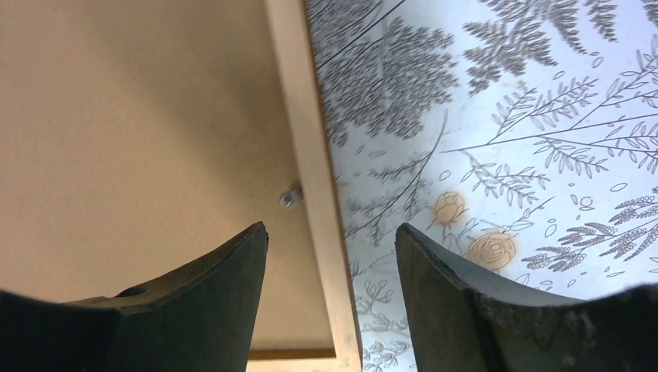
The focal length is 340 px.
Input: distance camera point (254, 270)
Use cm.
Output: ~12.6 centimeters
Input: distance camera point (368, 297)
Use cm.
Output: ~22.0 centimeters
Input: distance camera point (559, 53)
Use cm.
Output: ~15.8 centimeters
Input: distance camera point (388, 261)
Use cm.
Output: ~20.8 centimeters
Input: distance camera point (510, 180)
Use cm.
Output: ~18.2 centimeters
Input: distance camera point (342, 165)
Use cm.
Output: ~18.8 centimeters
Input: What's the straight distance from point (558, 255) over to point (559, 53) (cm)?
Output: ~11.4 centimeters
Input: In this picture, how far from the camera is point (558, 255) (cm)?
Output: ~19.6 centimeters
